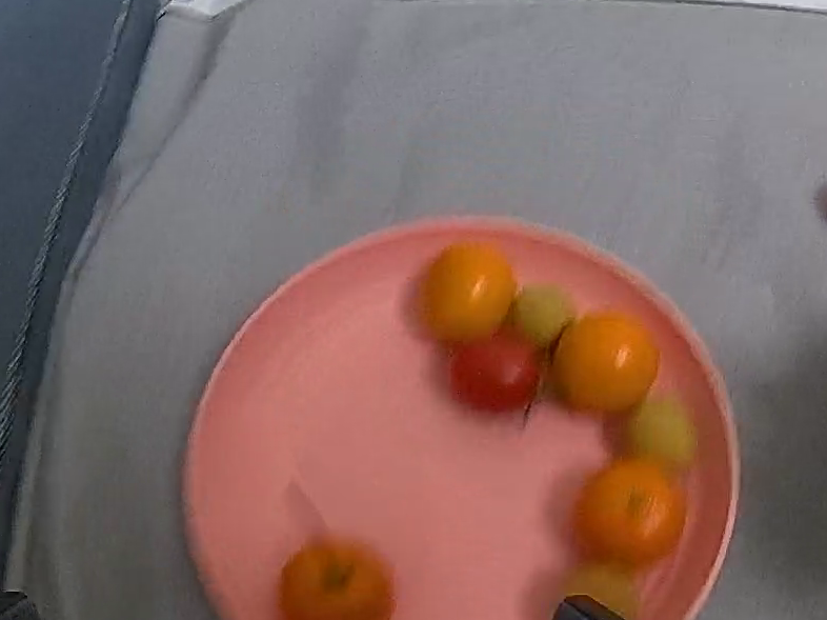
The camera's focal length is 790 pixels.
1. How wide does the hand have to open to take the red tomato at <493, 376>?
Somewhere near 3.4 centimeters.
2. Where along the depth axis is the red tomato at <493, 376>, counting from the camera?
27.9 centimeters or so.
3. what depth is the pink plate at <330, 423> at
I'd estimate 30.3 centimeters.
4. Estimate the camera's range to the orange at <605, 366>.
It's about 26.5 centimeters away.
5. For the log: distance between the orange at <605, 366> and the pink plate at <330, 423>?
It's about 10.6 centimeters.
